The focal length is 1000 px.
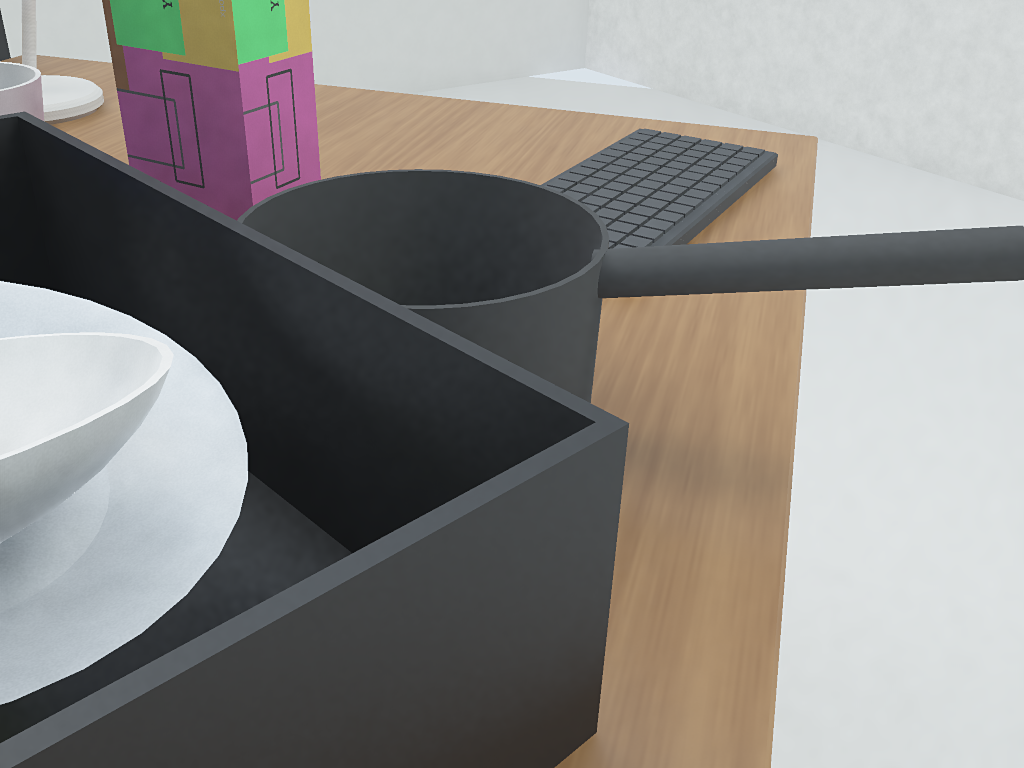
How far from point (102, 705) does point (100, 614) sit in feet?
0.356

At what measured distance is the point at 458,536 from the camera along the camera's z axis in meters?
0.231

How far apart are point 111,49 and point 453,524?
0.462 metres

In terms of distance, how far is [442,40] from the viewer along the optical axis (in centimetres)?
449.9

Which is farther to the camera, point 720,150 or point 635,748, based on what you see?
point 720,150

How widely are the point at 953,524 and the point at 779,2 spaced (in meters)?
2.848

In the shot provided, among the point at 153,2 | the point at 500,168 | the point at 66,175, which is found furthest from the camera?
the point at 500,168

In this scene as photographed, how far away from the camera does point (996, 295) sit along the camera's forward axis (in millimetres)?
2772

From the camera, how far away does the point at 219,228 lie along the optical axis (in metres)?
0.385

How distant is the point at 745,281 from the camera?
1.370 feet

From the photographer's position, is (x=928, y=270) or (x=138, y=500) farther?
(x=928, y=270)

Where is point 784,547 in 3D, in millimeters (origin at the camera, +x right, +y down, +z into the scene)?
(113, 68, 414)

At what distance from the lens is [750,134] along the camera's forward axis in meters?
0.948

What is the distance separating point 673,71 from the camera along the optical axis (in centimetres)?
460.1

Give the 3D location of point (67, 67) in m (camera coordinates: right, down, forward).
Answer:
(-0.490, -0.349, 1.098)

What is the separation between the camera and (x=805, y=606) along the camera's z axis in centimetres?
165.3

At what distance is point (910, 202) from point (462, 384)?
136.82 inches

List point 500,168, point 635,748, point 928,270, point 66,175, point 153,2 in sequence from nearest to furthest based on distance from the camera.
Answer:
1. point 635,748
2. point 928,270
3. point 66,175
4. point 153,2
5. point 500,168

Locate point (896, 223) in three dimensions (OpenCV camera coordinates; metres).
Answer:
(1.253, -0.523, 3.245)

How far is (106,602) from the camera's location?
284 mm

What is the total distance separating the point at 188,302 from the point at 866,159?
3831 millimetres

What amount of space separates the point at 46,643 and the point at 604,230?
0.290 m

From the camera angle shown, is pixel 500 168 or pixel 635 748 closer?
pixel 635 748
